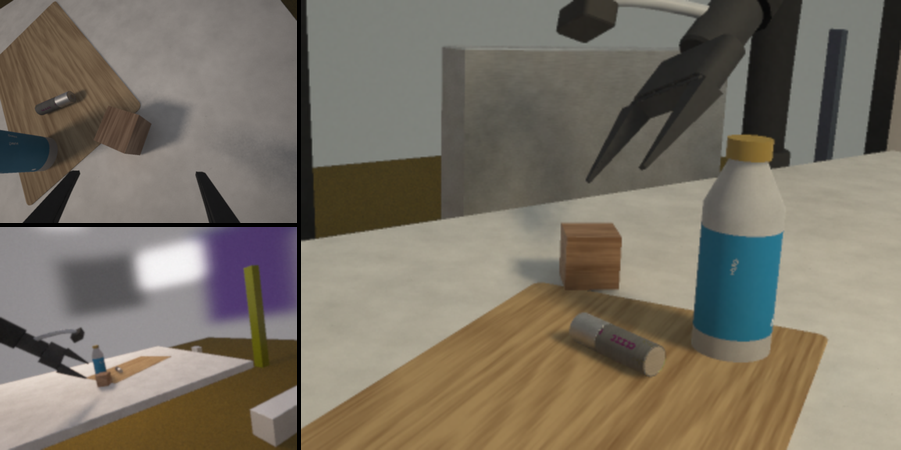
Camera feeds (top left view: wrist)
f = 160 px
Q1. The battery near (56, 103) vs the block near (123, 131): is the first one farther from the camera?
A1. Yes

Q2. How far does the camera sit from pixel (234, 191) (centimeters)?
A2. Maybe 16.4 centimetres.

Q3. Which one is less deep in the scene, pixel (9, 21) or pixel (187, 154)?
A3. The closer one is pixel (187, 154).

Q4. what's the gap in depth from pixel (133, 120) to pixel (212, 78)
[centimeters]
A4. Depth difference is 3.2 centimetres.

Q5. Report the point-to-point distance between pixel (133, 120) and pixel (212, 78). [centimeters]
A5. I'd say 11.9 centimetres.

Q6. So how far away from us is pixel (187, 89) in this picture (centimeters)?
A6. Looks like 21.4 centimetres.

